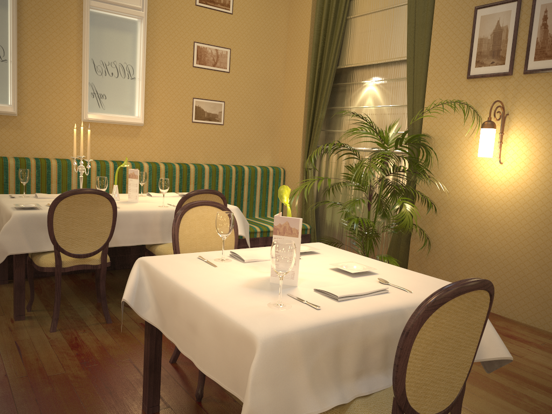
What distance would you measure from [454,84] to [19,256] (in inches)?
152

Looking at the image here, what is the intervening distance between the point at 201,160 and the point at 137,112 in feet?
3.17

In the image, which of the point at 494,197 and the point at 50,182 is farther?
the point at 50,182

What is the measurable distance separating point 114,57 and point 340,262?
13.5ft

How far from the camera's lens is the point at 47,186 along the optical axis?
15.7 feet

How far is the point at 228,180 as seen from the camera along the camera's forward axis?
6.00 metres

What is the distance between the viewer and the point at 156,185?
5.46 m

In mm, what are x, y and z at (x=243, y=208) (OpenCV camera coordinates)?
(-415, 17, 6185)

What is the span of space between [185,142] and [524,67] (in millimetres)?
3665

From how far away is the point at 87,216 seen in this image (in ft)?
10.3

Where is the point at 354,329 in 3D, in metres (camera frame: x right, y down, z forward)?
(0.26, 0.41, 1.61)

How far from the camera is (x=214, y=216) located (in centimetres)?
286

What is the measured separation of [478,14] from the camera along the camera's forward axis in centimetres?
417

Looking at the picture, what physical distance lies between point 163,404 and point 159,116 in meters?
3.86

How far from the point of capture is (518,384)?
283cm

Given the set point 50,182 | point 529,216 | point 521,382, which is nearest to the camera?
point 521,382

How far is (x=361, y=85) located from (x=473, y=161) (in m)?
1.88

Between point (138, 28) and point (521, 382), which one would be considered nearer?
point (521, 382)

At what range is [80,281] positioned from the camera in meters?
4.25

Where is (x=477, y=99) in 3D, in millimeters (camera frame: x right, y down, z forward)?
(1771, -946, 4205)

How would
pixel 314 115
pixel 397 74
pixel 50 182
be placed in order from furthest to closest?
pixel 314 115 > pixel 397 74 > pixel 50 182

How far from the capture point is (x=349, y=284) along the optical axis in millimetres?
1942
